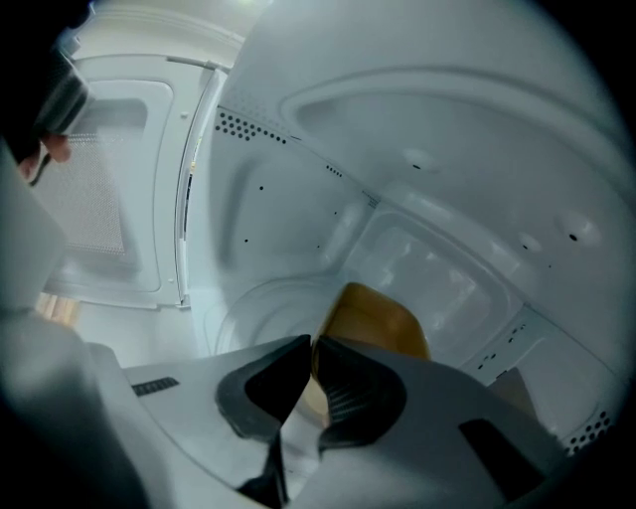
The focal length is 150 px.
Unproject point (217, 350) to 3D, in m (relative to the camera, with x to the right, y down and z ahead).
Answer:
(-0.088, 0.079, 0.104)

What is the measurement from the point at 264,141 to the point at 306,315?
19.5cm

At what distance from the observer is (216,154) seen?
0.085 m

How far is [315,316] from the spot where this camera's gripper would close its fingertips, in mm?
94

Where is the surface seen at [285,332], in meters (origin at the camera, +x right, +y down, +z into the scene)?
(-0.036, 0.082, 0.157)

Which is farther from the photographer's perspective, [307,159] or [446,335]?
[446,335]

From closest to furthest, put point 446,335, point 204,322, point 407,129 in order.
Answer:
1. point 407,129
2. point 204,322
3. point 446,335

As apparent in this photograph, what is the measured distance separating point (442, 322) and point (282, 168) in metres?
0.303

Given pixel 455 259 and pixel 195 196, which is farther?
pixel 455 259

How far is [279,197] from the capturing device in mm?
154

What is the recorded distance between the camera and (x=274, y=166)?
12.4 cm

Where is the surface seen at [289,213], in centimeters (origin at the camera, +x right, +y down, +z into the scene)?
(-3.4, -5.5, 17.4)

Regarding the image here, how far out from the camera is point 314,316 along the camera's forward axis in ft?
0.644

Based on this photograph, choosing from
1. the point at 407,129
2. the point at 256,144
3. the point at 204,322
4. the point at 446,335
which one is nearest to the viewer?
the point at 407,129

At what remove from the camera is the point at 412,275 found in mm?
226

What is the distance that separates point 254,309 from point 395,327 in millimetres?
173

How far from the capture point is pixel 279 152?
115mm

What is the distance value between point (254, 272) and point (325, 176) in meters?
0.148

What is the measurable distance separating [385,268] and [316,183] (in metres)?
0.185

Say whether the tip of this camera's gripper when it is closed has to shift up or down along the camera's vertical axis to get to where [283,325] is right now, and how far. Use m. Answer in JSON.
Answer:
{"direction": "down", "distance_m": 0.024}

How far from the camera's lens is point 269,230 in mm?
172

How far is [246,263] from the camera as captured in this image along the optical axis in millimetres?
173

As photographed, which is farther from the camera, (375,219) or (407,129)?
(375,219)

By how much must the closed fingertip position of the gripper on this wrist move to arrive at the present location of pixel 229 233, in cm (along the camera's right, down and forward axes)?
(-8.3, -7.9, 3.1)

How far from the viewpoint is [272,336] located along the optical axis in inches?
5.70

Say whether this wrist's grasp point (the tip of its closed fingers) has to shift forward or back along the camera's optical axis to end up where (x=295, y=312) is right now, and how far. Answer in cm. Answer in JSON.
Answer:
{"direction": "forward", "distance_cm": 7.9}

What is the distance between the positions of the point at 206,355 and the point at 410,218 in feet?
1.013
